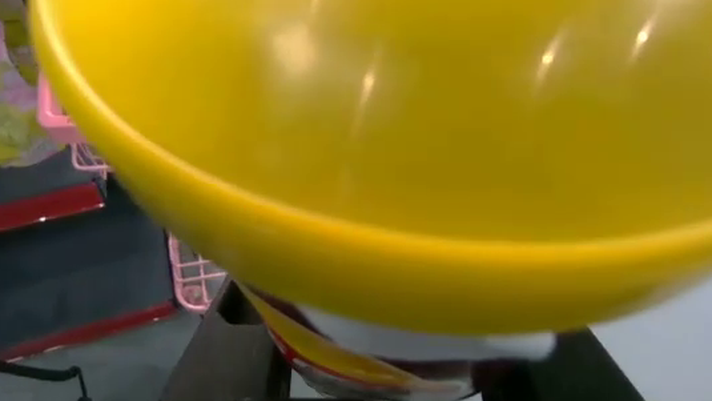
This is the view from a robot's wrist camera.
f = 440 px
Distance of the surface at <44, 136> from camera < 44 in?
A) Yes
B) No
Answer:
A
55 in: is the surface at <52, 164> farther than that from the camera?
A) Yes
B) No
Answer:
B
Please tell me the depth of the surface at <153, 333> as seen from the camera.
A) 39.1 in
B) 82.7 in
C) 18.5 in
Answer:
A
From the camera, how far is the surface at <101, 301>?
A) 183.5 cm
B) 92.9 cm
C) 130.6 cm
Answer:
B
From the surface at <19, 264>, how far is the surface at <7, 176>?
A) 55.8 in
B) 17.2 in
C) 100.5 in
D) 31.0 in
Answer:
B
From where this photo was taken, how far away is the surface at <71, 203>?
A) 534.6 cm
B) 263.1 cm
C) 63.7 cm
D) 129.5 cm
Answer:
C
